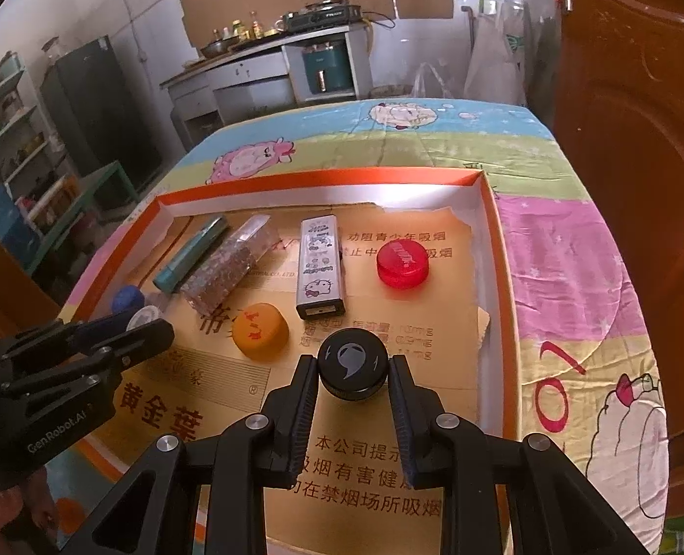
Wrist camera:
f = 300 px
Q1. Please identify which of pixel (509, 145) and pixel (498, 258) is nearest the camera.
A1. Pixel (498, 258)

Q2. How far away from the viewer does pixel (256, 138) sit in cm?
A2. Approx. 38.9 centimetres

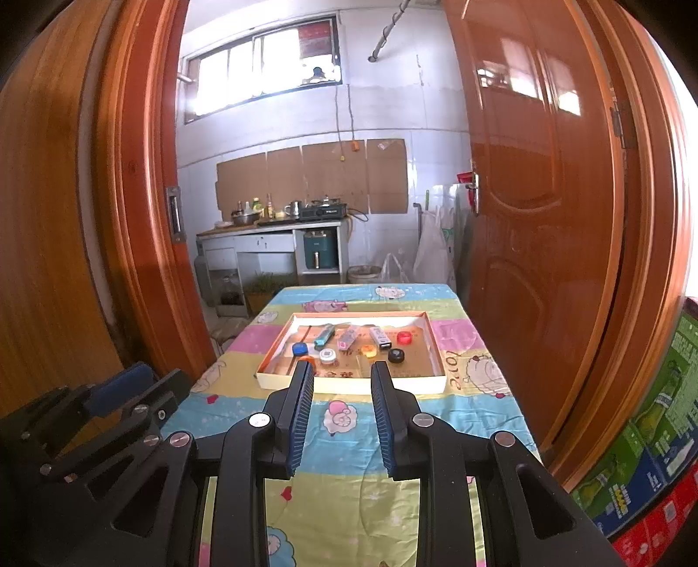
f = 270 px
Q3. Please identify which of pixel (243, 133) and pixel (204, 469) is nearest the camera.
A3. Pixel (204, 469)

Q4. How far away from the viewer does pixel (284, 284) sit in cm?
A4. Approx. 215.8 centimetres

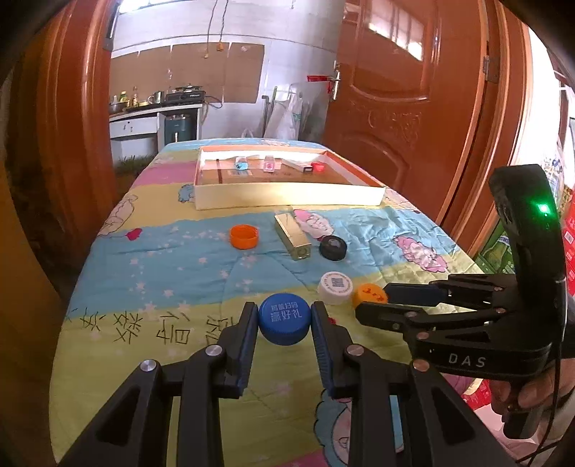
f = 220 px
Q5. Please identify which of pixel (212, 270) and pixel (141, 345) is nearest the camera.
A5. Pixel (141, 345)

Q6. How far away from the viewer does pixel (130, 132) sit in cm?
A6. Approx. 119.4 centimetres

